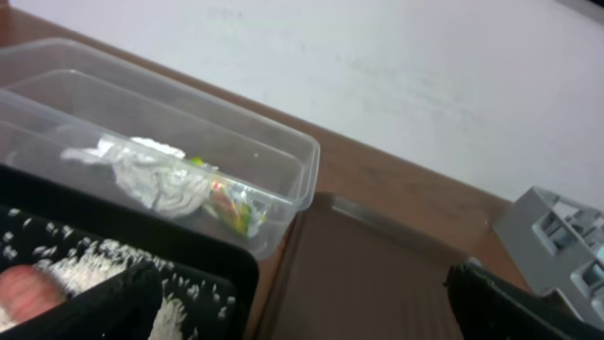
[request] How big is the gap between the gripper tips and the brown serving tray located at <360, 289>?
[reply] The fingertips are 0.276 meters from the brown serving tray located at <360, 289>.
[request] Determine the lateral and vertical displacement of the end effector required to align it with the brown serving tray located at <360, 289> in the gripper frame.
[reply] The sideways and vertical offset from the gripper's axis to the brown serving tray located at <360, 289> is 0.063 meters to the right and 0.200 meters down.
